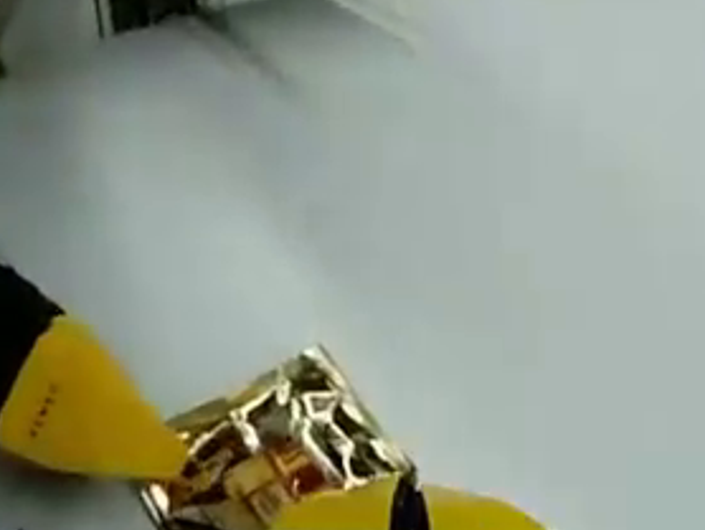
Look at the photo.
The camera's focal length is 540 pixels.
Depth estimate for the surface at (x=503, y=117), please.
Answer: 10.5 inches from the camera.
Depth estimate for the surface at (x=696, y=19), please.
Answer: 18.0 inches from the camera.
Depth estimate for the surface at (x=290, y=199), please.
Answer: 8.4 inches from the camera.
Depth estimate for the surface at (x=36, y=328), please.
Answer: 4.0 inches from the camera.
Depth estimate for the surface at (x=556, y=310), please.
Answer: 6.9 inches from the camera.
Depth estimate for the surface at (x=374, y=29), please.
Answer: 13.5 inches from the camera.
Report the depth value at the surface at (x=295, y=401).
Answer: Roughly 5.9 inches from the viewpoint.
